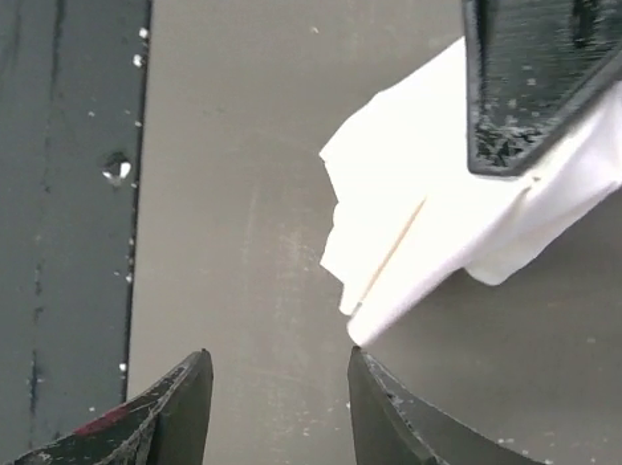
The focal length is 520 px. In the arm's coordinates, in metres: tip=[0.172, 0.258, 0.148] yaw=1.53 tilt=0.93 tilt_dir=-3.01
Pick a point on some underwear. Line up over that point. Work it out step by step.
Underwear: at (426, 224)
Spot straight below the gripper: (336, 340)
Gap right in the picture ≈ 0.040 m
Gap up in the picture ≈ 0.040 m
Picture right, in the arm's axes = (cos(yaw), sin(yaw)) = (cos(1.53), sin(1.53)) = (0.041, 0.999)
Picture up, in the arm's axes = (-sin(yaw), cos(yaw)) = (-0.999, 0.041)
Move = gap right · picture right + gap up · picture up = 0.040 · (0.041, 0.999) + 0.040 · (-0.999, 0.041) = (-0.038, 0.042) m
Target = tip + move = (0.172, 0.258) + (-0.038, 0.042) = (0.134, 0.300) m
Length of the move = √((-0.038)² + 0.042²) = 0.057 m
Lined up before moving (within 0.02 m)? 0.057 ≥ 0.02, so no
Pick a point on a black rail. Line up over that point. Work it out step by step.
Black rail: at (53, 171)
Spot straight below the gripper: (336, 340)
Gap right in the picture ≈ -0.178 m
Gap up in the picture ≈ 0.102 m
Picture right, in the arm's axes = (cos(yaw), sin(yaw)) = (cos(1.53), sin(1.53)) = (0.041, 0.999)
Picture up, in the arm's axes = (-sin(yaw), cos(yaw)) = (-0.999, 0.041)
Move = gap right · picture right + gap up · picture up = -0.178 · (0.041, 0.999) + 0.102 · (-0.999, 0.041) = (-0.109, -0.174) m
Target = tip + move = (0.172, 0.258) + (-0.109, -0.174) = (0.063, 0.084) m
Length of the move = √((-0.109)² + (-0.174)²) = 0.205 m
Lined up before moving (within 0.02 m)? 0.205 ≥ 0.02, so no
